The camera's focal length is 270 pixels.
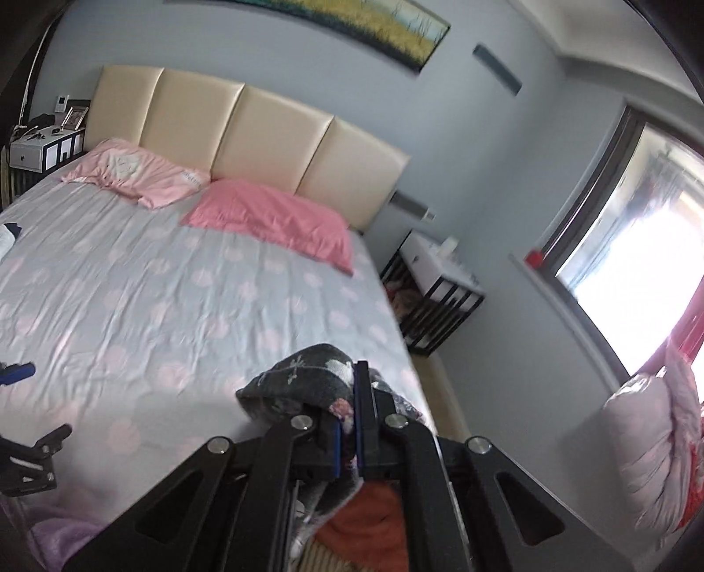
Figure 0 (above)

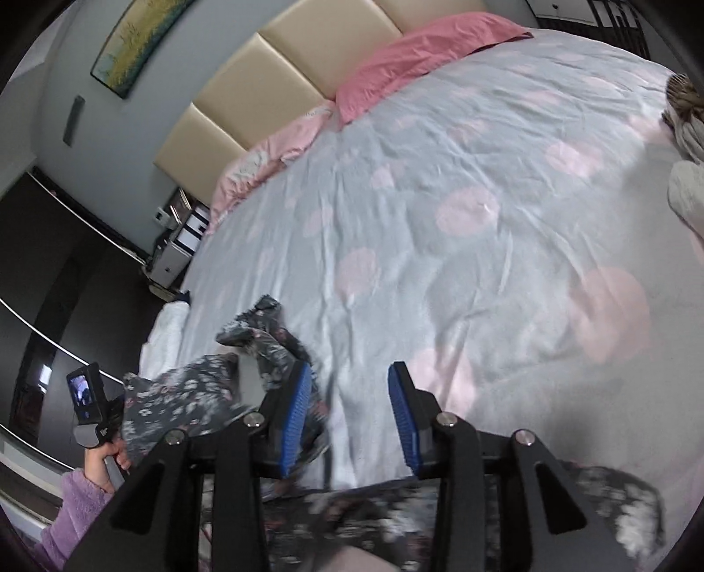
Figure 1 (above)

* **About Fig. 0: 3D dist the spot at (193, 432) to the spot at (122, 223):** 73.7 cm
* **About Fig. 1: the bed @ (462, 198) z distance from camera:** 26.6 cm
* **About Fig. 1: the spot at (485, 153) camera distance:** 27.6 cm
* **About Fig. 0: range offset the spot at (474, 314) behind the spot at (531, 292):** 30.6 cm
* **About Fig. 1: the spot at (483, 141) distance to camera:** 28.7 cm
